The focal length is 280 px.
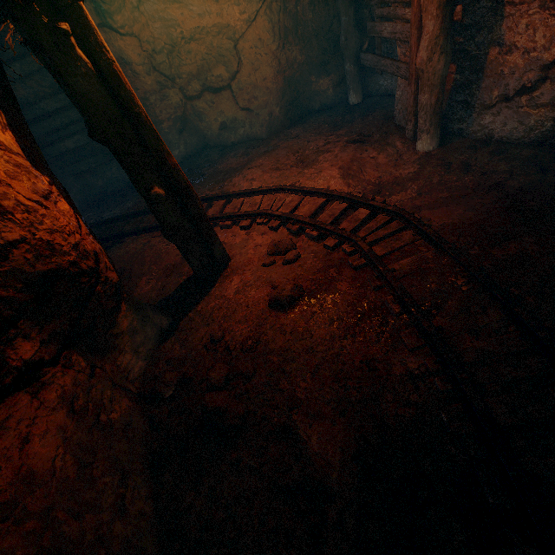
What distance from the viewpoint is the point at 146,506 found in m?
2.17

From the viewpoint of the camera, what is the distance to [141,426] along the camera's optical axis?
2721 millimetres

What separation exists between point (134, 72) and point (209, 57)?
5.57 feet

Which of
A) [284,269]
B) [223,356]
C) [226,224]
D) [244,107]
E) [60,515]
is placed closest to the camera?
[60,515]

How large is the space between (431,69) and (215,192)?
4312mm

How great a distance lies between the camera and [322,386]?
8.38 ft

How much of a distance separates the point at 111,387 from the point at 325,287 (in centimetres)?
242

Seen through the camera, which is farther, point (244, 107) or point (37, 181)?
point (244, 107)

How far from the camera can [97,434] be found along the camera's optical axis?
220 cm

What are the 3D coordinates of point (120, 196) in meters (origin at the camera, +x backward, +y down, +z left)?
(-7.55, -2.21, 4.28)

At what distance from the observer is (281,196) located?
4930 millimetres

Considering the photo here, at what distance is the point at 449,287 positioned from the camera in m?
2.75

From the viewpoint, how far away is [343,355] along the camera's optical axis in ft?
8.93

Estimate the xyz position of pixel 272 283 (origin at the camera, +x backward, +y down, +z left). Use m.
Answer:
(-3.47, 0.07, 0.06)

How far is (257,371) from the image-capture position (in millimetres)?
2750

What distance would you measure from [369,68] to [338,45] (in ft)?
3.10

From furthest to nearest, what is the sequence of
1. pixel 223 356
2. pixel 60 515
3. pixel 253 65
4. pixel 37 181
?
pixel 253 65 > pixel 223 356 > pixel 37 181 > pixel 60 515

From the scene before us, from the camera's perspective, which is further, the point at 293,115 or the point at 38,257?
the point at 293,115

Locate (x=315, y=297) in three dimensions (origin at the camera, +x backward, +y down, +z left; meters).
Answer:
(-3.22, 0.24, -0.44)

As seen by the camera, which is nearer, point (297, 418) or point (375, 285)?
point (297, 418)

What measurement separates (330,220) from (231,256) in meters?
1.59

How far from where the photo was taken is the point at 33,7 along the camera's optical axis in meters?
2.03

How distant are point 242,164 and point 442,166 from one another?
436 centimetres
